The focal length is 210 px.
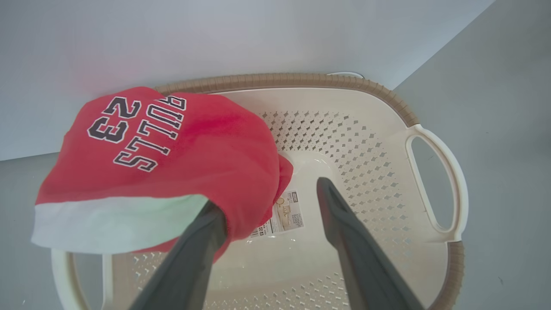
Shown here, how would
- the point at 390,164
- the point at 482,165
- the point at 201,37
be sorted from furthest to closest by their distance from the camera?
the point at 482,165 → the point at 390,164 → the point at 201,37

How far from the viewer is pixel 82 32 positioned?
0.396 feet

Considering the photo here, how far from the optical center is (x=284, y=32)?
161mm

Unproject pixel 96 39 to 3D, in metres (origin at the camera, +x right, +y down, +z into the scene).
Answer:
(-0.115, -0.081, 0.127)

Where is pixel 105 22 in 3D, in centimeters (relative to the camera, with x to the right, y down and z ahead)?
(-10.3, -8.7, 12.0)

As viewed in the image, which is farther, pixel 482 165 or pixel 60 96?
pixel 482 165

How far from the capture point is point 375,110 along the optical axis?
0.204 meters

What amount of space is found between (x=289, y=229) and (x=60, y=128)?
0.997 ft

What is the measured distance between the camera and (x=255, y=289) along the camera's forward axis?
0.281 m

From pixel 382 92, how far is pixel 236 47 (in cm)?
13.4

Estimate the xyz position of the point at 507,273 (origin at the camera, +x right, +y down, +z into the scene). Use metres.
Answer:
(0.469, 0.218, 0.395)

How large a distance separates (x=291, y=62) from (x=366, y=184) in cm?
15.8

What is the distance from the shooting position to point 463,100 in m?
0.517

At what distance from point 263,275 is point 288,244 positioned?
0.058 m

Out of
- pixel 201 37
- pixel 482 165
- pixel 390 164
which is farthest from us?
pixel 482 165

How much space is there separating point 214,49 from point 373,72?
7.52 inches

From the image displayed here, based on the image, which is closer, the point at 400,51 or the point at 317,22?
the point at 317,22

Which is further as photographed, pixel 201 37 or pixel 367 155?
pixel 367 155

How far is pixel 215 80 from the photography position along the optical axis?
18.4 centimetres

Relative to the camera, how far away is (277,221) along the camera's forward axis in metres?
0.328

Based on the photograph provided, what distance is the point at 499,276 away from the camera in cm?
38.9

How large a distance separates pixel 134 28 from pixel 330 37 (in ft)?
0.485

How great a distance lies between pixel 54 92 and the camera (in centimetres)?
15.6
